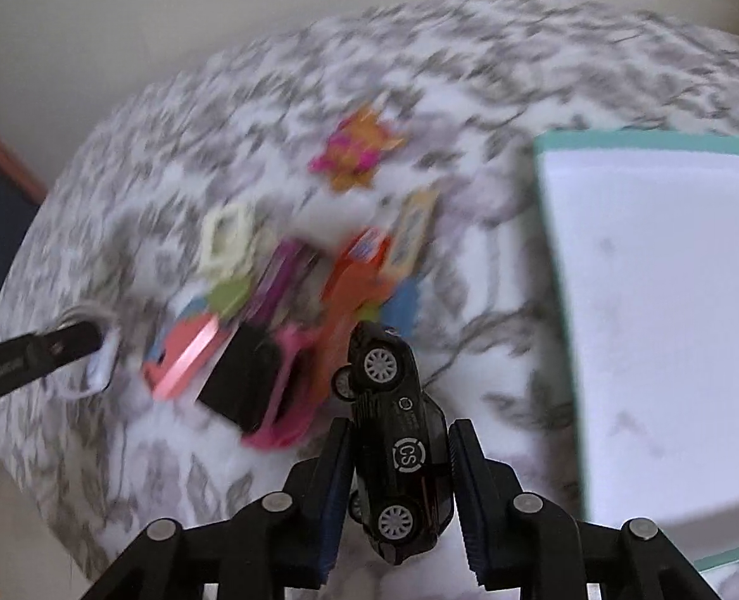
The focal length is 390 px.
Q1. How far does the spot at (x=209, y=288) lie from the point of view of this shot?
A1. Approximately 27.1 cm

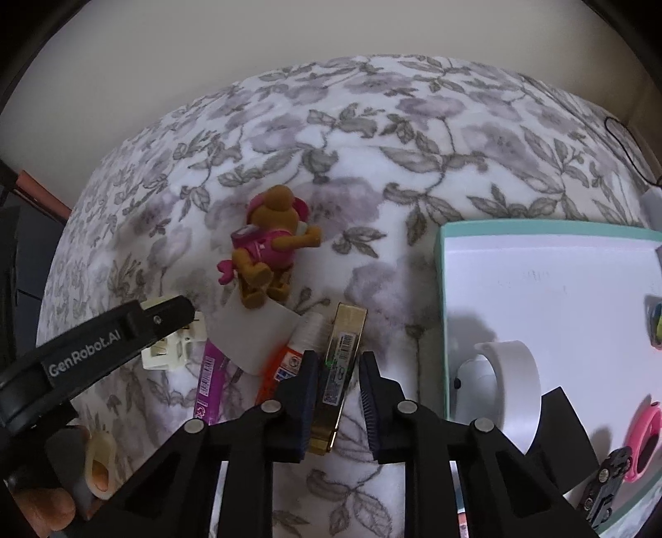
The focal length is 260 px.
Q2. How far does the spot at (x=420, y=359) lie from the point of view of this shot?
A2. Approximately 13.3 cm

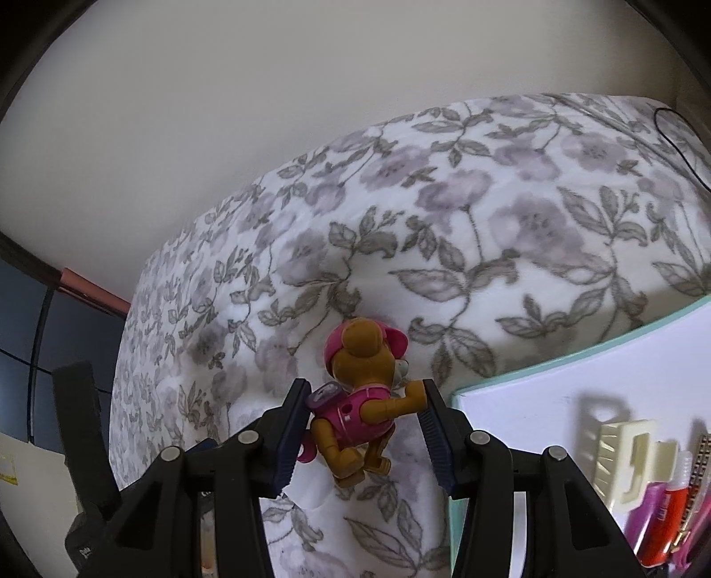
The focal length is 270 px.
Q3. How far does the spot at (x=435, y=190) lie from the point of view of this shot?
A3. Approximately 21.7 cm

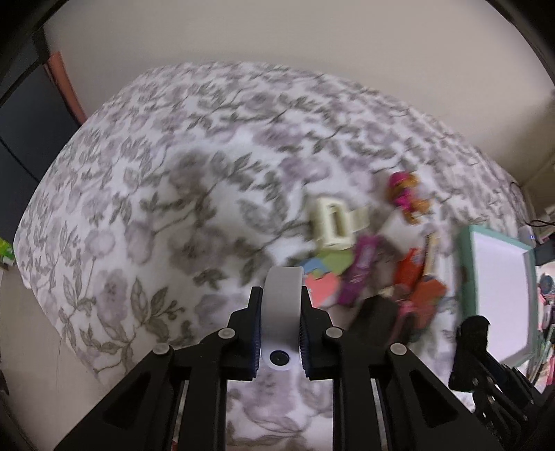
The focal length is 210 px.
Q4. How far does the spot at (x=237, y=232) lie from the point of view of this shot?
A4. Approximately 22.8 cm

